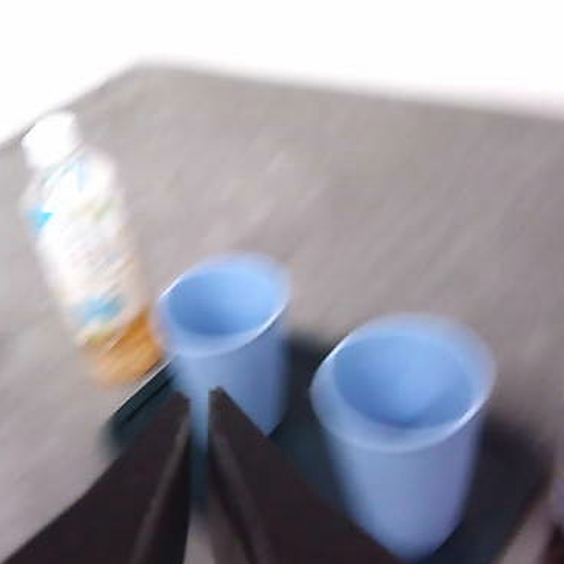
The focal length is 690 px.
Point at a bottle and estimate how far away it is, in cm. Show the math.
Pixel: (71, 202)
Edge pixels: (40, 260), (131, 236)
Apparent size = sqrt((131 - 40)**2 + (260 - 236)**2) = 94 px
True size ~ 6.7 cm
Depth = focal length * true size / apparent size = 690 * 6.7 / 94 = 49.2 cm
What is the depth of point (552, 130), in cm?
71.3
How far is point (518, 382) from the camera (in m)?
0.478
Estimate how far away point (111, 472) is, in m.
0.092
